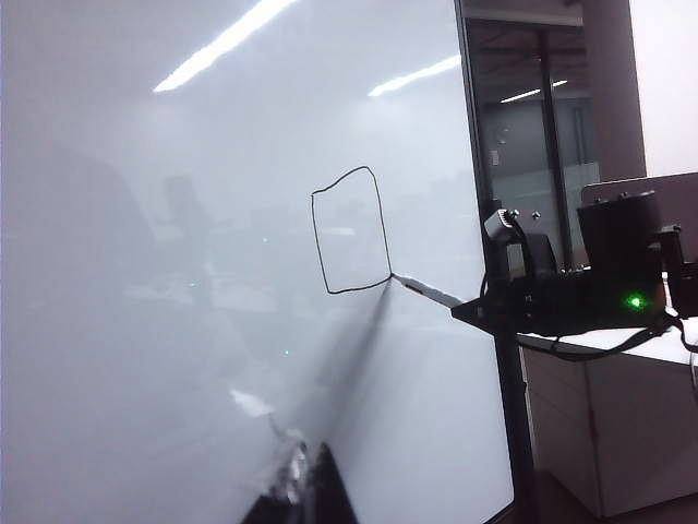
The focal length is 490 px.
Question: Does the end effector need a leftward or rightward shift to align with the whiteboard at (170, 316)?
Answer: left

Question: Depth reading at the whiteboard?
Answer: about 44.5 centimeters

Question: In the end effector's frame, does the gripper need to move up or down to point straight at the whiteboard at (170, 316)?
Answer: down

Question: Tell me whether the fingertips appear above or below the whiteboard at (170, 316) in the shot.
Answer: below

